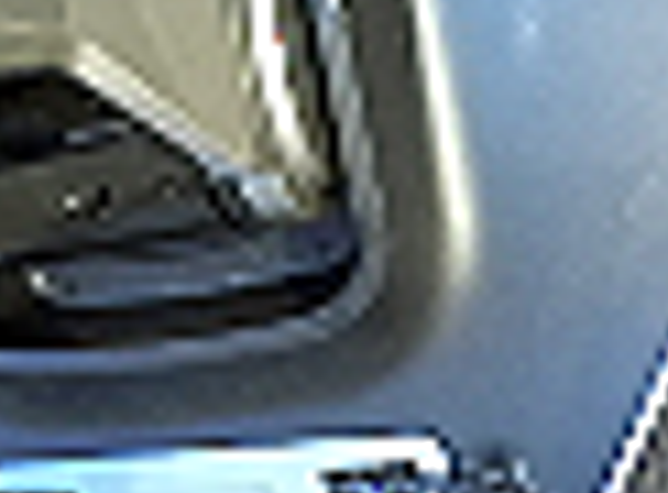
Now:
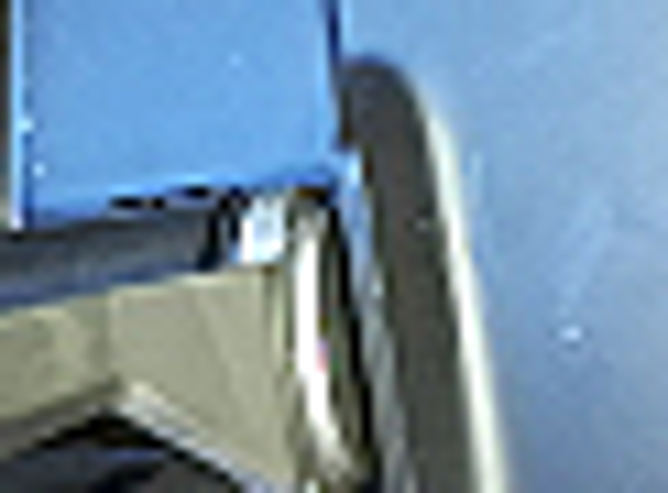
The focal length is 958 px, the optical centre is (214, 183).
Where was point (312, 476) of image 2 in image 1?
[275, 167]
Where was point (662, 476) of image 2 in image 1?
[619, 161]
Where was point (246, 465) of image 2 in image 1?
[205, 143]
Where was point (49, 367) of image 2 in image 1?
out of view
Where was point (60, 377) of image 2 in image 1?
out of view
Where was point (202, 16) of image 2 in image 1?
out of view
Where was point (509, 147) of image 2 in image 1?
out of view
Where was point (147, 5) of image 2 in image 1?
out of view
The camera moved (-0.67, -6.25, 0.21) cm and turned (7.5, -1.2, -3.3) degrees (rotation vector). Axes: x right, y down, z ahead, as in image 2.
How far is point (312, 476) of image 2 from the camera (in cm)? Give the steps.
In image 1: (275, 167)
Lens distortion: small
Without the rotation = (275, 167) rotated by (-7.5, 1.2, 3.3) degrees = (293, 297)
Parallax in y = 297 − 476 = -179 px
Pixels from centre = 297 − 183 = 114 px
Depth = (focal length × move down − pixels from centre × move ahead) / parallax = (958 × (-6.25) − 114 × 0.21) / (-179) = (-5987.5 − 23.94) / (-179) = -6011.44 / (-179) = 33.6 cm
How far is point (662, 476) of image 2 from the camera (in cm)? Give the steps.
In image 1: (619, 161)
Lens distortion: small
Without the rotation = (619, 161) rotated by (-7.5, 1.2, 3.3) degrees = (643, 312)
Parallax in y = 312 − 476 = -164 px
Pixels from centre = 312 − 183 = 129 px
Depth = (focal length × move down − pixels from centre × move ahead) / parallax = (958 × (-6.25) − 129 × 0.21) / (-164) = (-5987.5 − 27.09) / (-164) = -6014.59 / (-164) = 36.7 cm
